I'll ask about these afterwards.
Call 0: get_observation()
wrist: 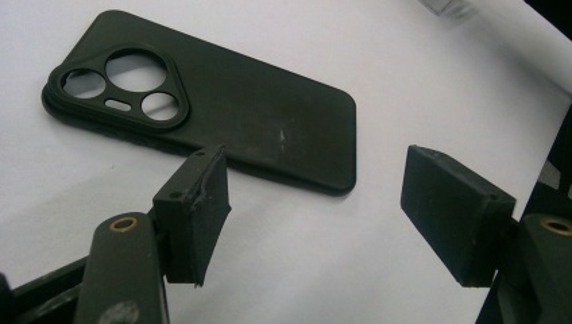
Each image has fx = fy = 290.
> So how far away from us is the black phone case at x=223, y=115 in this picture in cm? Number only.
16.0
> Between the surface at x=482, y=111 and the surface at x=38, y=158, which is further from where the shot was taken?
surface at x=482, y=111
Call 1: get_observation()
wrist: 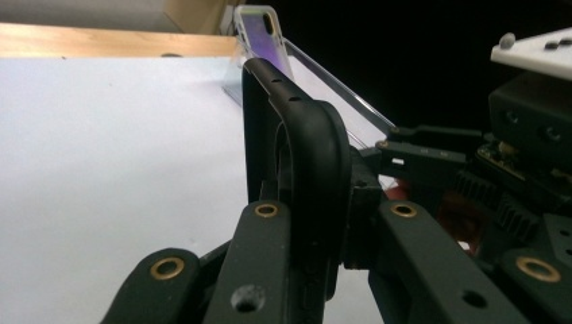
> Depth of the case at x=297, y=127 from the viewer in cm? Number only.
7.8
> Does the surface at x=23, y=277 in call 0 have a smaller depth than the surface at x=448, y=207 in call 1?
yep
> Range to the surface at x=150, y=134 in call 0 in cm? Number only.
14.2
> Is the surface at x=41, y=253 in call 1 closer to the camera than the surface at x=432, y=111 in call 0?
yep
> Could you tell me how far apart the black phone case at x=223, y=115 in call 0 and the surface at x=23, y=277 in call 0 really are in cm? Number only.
10.7
